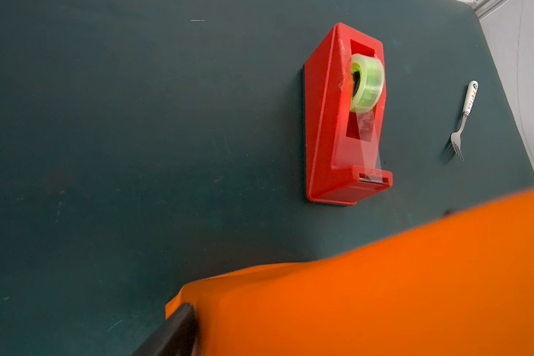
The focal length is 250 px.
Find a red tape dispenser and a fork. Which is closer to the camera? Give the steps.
Red tape dispenser: at (344, 67), depth ≈ 21.7 cm
Fork: at (471, 94), depth ≈ 42.6 cm
Comparison: 21.7 < 42.6
Closer: red tape dispenser
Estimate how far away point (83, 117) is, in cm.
18.2
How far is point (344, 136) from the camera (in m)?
0.217
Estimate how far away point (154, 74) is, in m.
0.211
